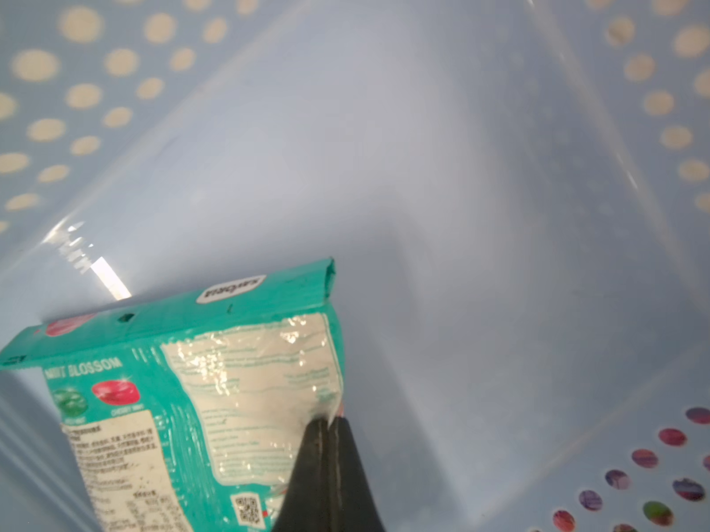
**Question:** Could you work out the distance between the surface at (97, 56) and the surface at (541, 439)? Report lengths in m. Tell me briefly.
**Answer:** 0.230 m

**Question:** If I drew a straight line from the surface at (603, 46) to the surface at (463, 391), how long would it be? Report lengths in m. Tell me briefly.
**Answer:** Around 0.145 m, point to point.

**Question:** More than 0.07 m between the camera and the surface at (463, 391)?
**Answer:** yep

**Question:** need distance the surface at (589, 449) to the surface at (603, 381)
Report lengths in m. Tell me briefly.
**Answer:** Straight line: 0.032 m.

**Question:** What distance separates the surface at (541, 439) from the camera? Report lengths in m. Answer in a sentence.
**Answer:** It's roughly 0.160 m from the lens.

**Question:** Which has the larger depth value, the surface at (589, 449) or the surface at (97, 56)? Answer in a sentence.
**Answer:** The more distant is the surface at (589, 449).

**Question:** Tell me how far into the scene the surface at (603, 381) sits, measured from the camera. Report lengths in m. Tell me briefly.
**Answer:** 0.161 m, roughly.

